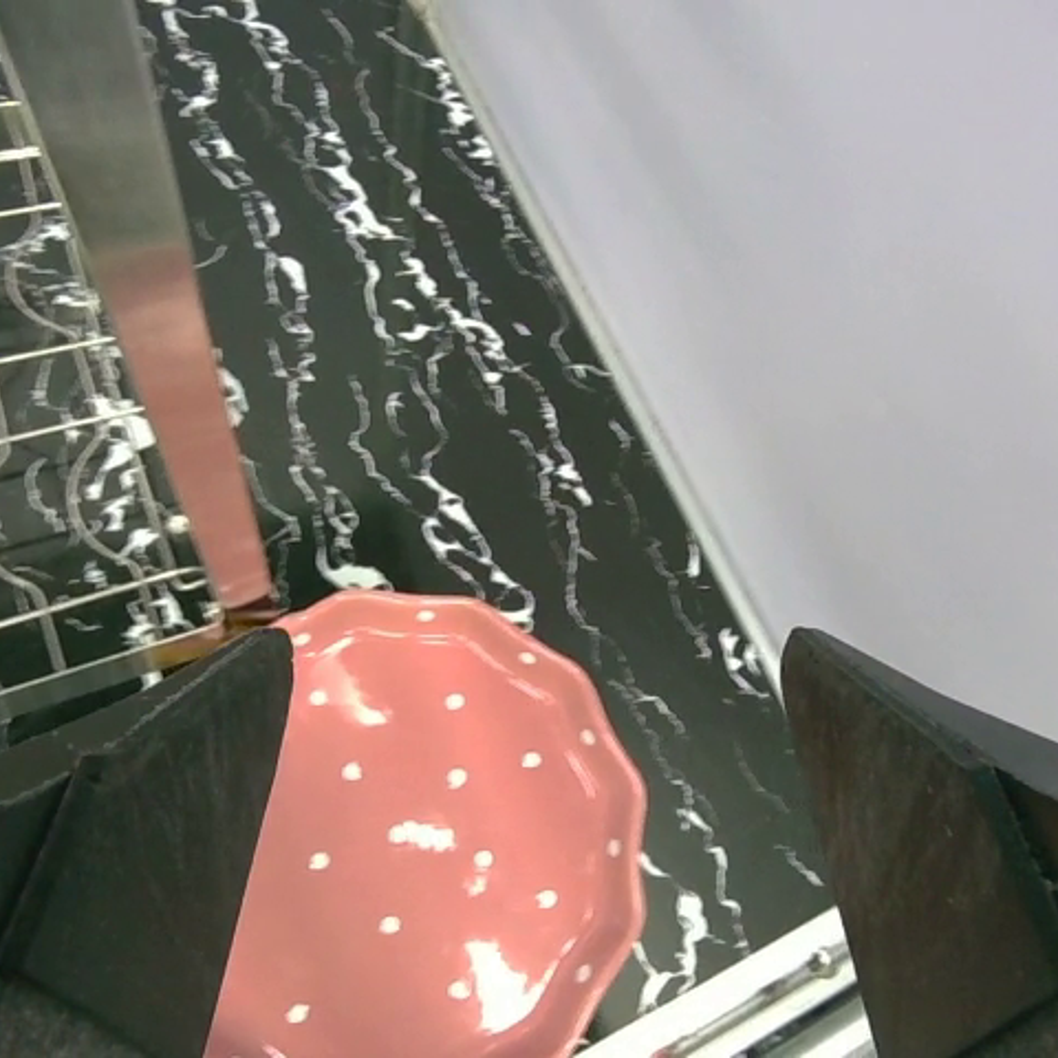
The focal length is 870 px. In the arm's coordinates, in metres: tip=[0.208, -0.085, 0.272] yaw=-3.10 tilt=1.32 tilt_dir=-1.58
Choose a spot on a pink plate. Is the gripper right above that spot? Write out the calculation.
Pink plate: pixel (444, 902)
Going straight down, the gripper lands at: (434, 820)
Gap right in the image ≈ 0.005 m
Gap up in the image ≈ -0.030 m
Image right, in the arm's axes = (cos(yaw), sin(yaw)) = (cos(-3.10), sin(-3.10)) = (-0.999, -0.042)
Image up, in the arm's axes = (-sin(yaw), cos(yaw)) = (0.042, -0.999)
Move = gap right · image right + gap up · image up = 0.005 · (-0.999, -0.042) + (-0.030) · (0.042, -0.999) = (-0.006, 0.030) m
New position = tip + move = (0.208, -0.085) + (-0.006, 0.030) = (0.202, -0.055) m
Length of the move = √((-0.006)² + 0.030²) = 0.031 m
Lined up (within 0.02 m)? 0.031 ≥ 0.02, so no
